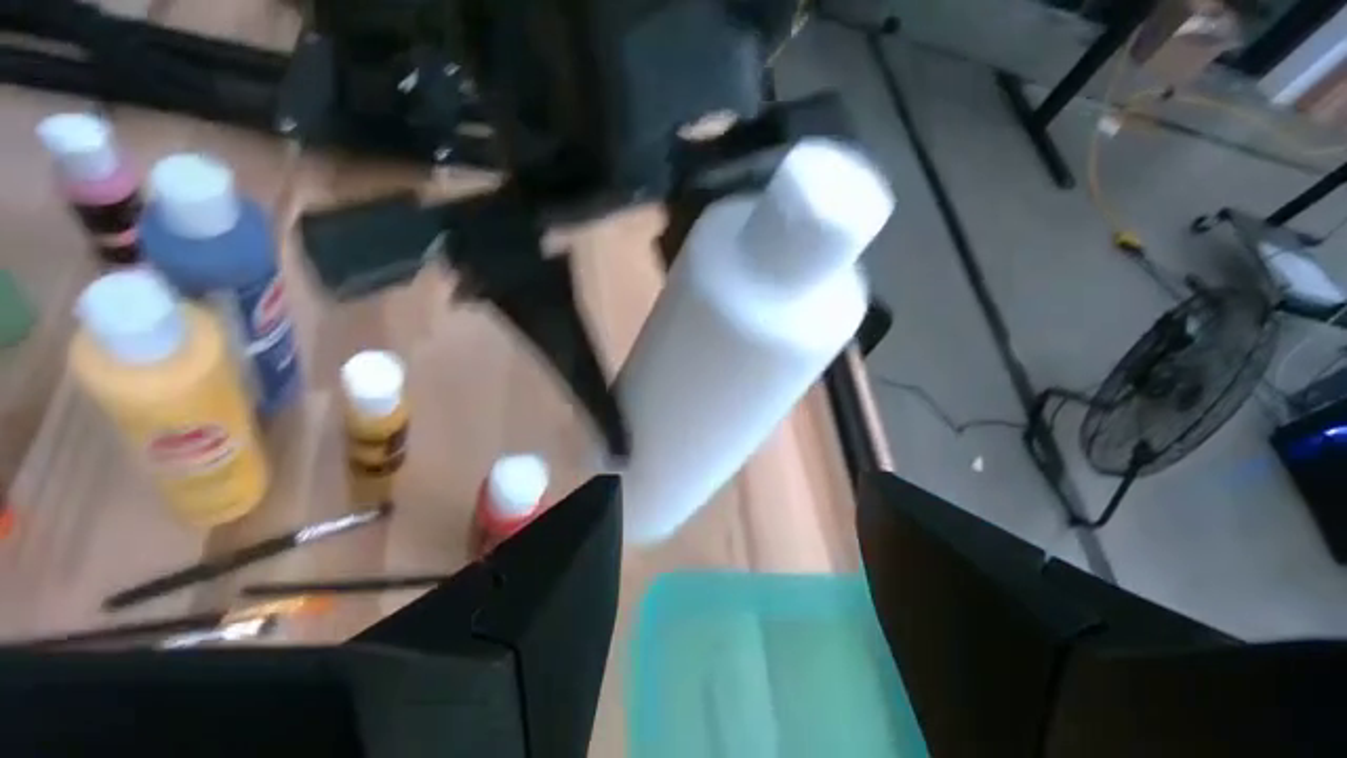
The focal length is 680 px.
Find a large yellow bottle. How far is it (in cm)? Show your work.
Pixel: (152, 367)
Endpoints: (122, 432), (227, 355)
Apparent size = √((227 − 122)² + (432 − 355)²) = 130 px
Actual size ≈ 5.0 cm
Distance from the camera = focal length × actual size / apparent size = 680 × 5.0 / 130 = 26.2 cm
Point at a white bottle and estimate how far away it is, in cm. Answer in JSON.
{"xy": [760, 306], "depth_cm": 16.1}
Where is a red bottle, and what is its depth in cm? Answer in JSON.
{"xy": [512, 491], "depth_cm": 32.1}
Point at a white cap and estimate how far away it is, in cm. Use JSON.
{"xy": [129, 312], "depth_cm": 24.1}
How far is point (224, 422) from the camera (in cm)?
29.4
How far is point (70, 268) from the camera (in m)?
0.403
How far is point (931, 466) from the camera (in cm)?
173.5
